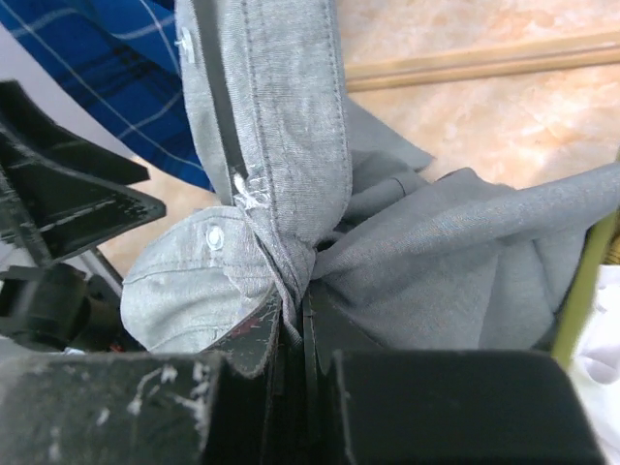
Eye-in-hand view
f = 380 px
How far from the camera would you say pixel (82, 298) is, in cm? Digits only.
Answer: 43.1
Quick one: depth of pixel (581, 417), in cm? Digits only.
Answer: 3.1
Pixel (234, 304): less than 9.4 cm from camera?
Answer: no
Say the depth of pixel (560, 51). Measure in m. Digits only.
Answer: 0.439
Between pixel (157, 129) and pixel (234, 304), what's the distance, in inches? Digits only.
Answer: 14.2
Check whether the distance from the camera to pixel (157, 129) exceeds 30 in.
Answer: no
